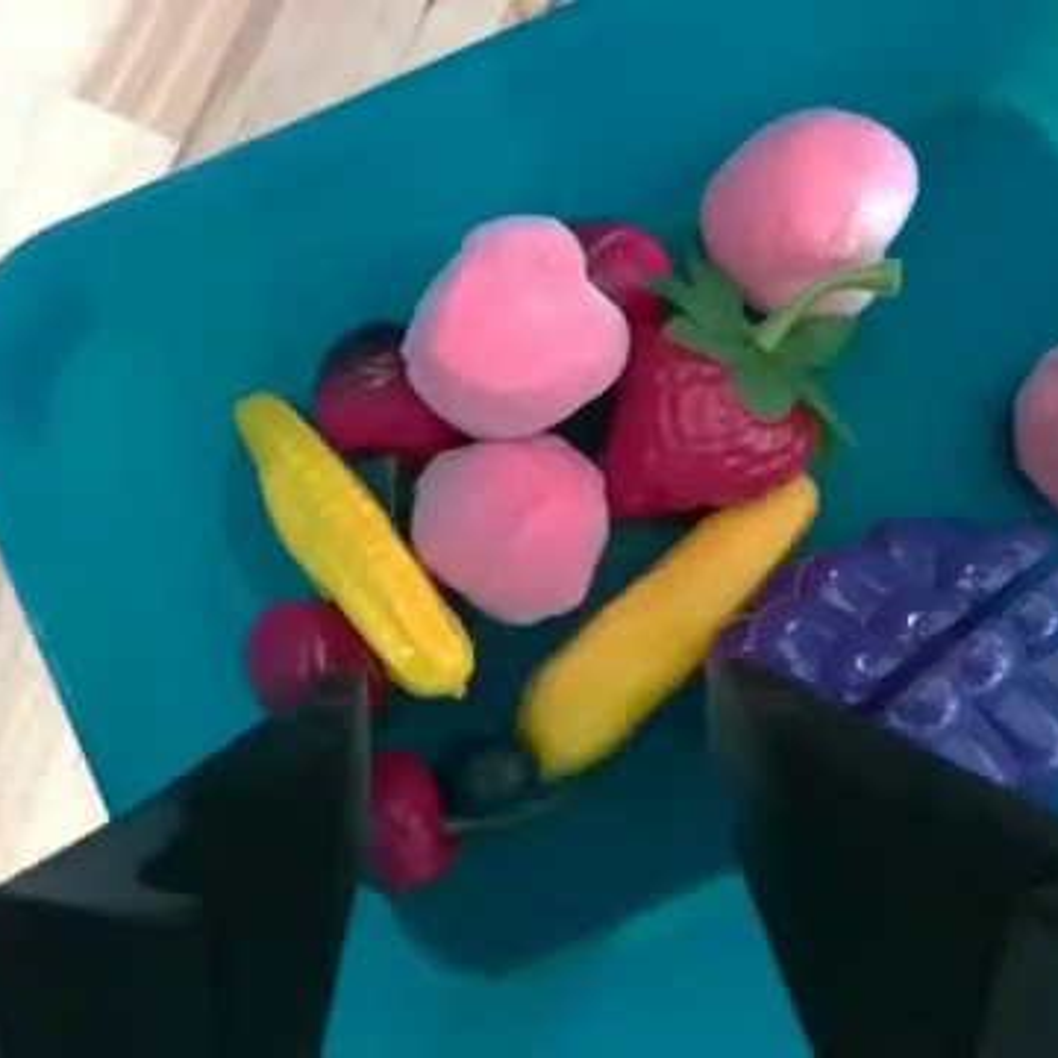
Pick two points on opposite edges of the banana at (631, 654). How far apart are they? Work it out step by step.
Real size ≈ 5.9 cm
Endpoints: (532, 754), (806, 480)
Size in pixels = √((806 - 532)² + (754 - 480)²) = 387 px
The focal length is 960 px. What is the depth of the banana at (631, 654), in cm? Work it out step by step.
Distance = focal length · real size / size in pixels = 960 · 5.9 / 387 = 14.6 cm
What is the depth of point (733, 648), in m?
0.131
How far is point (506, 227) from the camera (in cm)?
13.0
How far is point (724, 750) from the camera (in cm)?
10.1
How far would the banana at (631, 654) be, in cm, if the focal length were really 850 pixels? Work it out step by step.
Distance = focal length · real size / size in pixels = 850 · 5.9 / 387 = 13.0 cm
